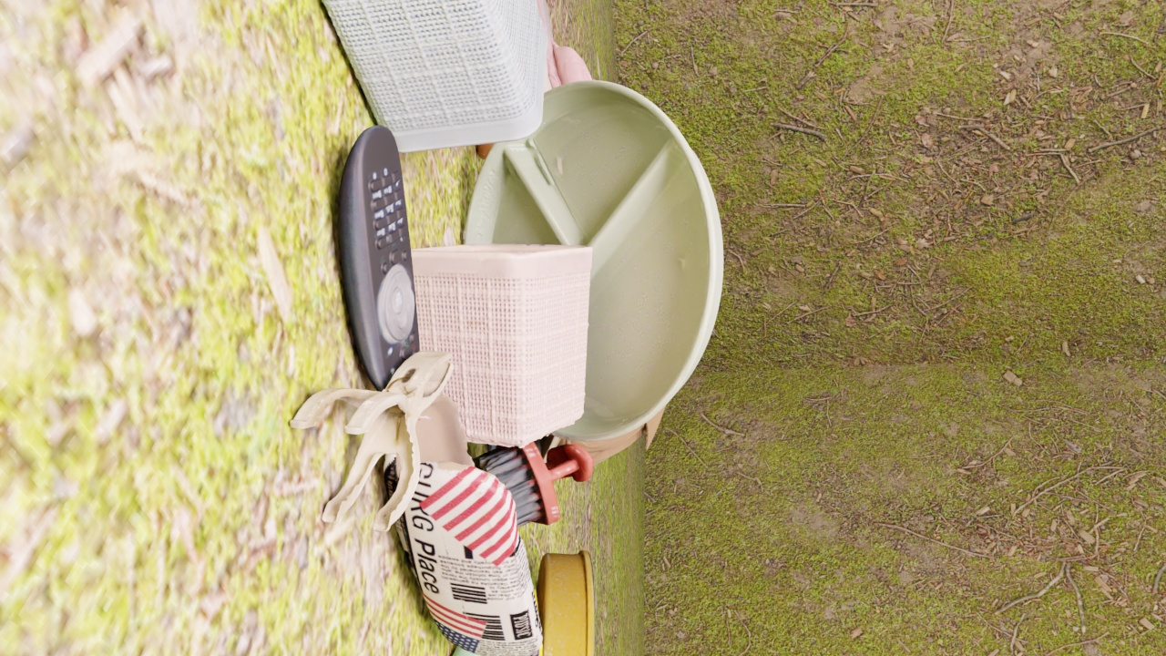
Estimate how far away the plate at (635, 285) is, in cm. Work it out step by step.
Edge pixels: (544, 97), (687, 379)
Actual span parallel to the image plane ≈ 20.6 cm
Apparent span = sqrt((687 - 544)^2 + (379 - 97)^2) = 316 px
Focal length ≈ 840 px
Distance = focal length * actual span / apparent span = 840 * 20.6 / 316 = 54.8 cm
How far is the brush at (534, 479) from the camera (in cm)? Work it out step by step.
Edge pixels: (476, 465), (593, 465)
Actual span parallel to the image plane ≈ 7.7 cm
Apparent span = 593 - 476 = 117 px
Distance = focal length * actual span / apparent span = 840 * 7.7 / 117 = 55.3 cm
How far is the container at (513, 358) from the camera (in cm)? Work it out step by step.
Edge pixels: (506, 244), (506, 447)
Actual span parallel to the image plane ≈ 12.2 cm
Apparent span = 447 - 244 = 203 px
Distance = focal length * actual span / apparent span = 840 * 12.2 / 203 = 50.5 cm
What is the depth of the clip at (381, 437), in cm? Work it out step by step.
Edge pixels: (447, 354), (324, 522)
Actual span parallel to the image plane ≈ 9.4 cm
Apparent span = sqrt((447 - 324)^2 + (522 - 354)^2) = 208 px
Distance = focal length * actual span / apparent span = 840 * 9.4 / 208 = 38.0 cm
